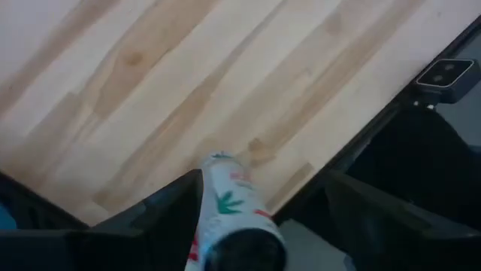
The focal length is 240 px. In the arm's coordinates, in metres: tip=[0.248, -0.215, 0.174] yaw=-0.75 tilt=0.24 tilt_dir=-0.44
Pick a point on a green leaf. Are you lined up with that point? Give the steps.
Green leaf: at (228, 211)
Where the gripper would land: (215, 112)
Offset right in the picture ≈ -0.009 m (measured in the arm's xy plane; from this camera angle, the point appears right of the landing spot)
Offset up in the picture ≈ -0.044 m
Picture right, in the arm's axes = (cos(yaw), sin(yaw)) = (cos(-0.75), sin(-0.75)) = (0.732, -0.682)
Picture up, in the arm's axes = (-sin(yaw), cos(yaw)) = (0.682, 0.732)
Move = offset right × picture right + offset up × picture up = -0.009 × (0.732, -0.682) + (-0.044) × (0.682, 0.732) = (-0.037, -0.026) m
Goal = tip + move = (0.248, -0.215) + (-0.037, -0.026) = (0.211, -0.241) m
Distance to move = √((-0.037)² + (-0.026)²) = 0.045 m
Lined up (within 0.02 m)? 0.045 ≥ 0.02, so no
